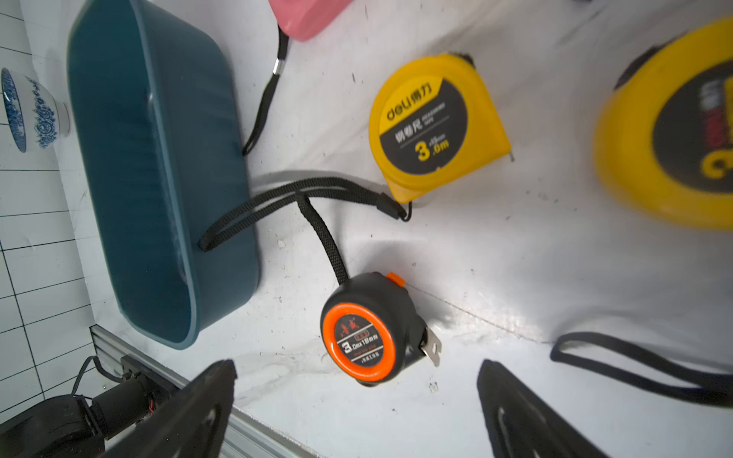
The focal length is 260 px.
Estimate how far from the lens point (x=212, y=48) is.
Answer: 198 millimeters.
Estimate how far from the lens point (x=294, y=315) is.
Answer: 218 millimeters.
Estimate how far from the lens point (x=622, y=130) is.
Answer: 83 millimeters.
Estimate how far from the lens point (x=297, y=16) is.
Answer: 150 millimeters.
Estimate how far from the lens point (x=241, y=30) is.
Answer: 200 millimeters.
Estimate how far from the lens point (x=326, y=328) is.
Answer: 143 millimeters.
